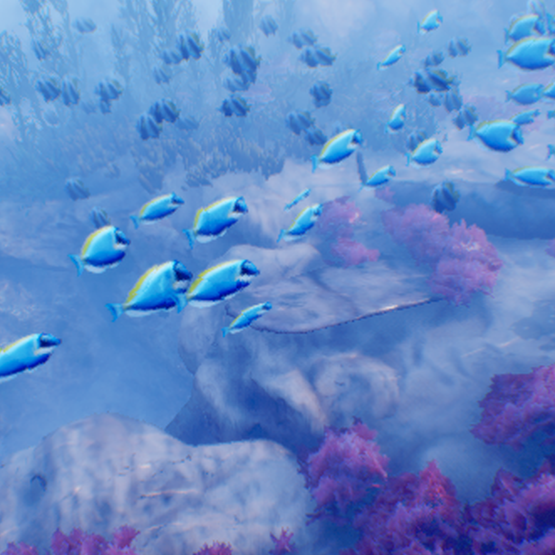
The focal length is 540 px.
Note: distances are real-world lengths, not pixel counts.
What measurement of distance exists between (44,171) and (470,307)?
13.1m

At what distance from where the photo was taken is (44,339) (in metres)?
4.40

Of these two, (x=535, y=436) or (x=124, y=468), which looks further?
(x=124, y=468)

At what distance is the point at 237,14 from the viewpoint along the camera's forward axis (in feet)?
56.5

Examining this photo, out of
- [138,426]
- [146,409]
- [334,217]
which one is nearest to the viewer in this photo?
[138,426]

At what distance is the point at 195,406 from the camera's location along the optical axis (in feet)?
33.9

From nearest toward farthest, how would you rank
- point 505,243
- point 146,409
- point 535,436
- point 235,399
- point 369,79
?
point 535,436, point 235,399, point 505,243, point 146,409, point 369,79

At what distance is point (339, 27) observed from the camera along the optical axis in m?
22.3

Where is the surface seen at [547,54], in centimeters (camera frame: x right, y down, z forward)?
(377, -312, 816)

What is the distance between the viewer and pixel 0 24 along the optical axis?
32825 mm

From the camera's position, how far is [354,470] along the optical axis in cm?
729

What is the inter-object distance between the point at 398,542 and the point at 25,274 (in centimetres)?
1258

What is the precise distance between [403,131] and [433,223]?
650cm

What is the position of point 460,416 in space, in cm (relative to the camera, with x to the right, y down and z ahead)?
(255, 199, 775)

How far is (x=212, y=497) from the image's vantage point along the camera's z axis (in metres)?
7.60

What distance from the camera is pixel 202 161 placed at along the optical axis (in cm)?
1415

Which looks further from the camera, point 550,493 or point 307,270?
point 307,270

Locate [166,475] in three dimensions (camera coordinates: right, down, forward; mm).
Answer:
(-1744, 3104, 8092)

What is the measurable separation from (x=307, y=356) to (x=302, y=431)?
155cm

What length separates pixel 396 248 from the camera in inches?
464

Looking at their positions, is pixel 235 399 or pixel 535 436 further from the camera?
pixel 235 399

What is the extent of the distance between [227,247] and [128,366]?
19.1 feet

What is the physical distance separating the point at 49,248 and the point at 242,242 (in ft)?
18.9
